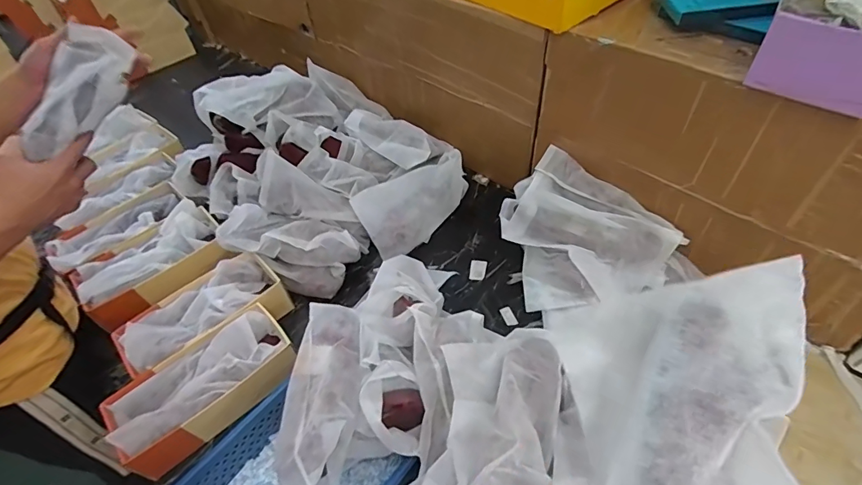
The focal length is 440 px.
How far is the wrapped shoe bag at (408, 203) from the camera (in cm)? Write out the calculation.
Endpoints: (366, 230), (467, 181)
Real size ≈ 24.5 cm
Size in pixels = sqrt((467 - 366)^2 + (230 - 181)^2) = 112 px
Distance = focal length * real size / size in pixels = 440 * 24.5 / 112 = 96.2 cm
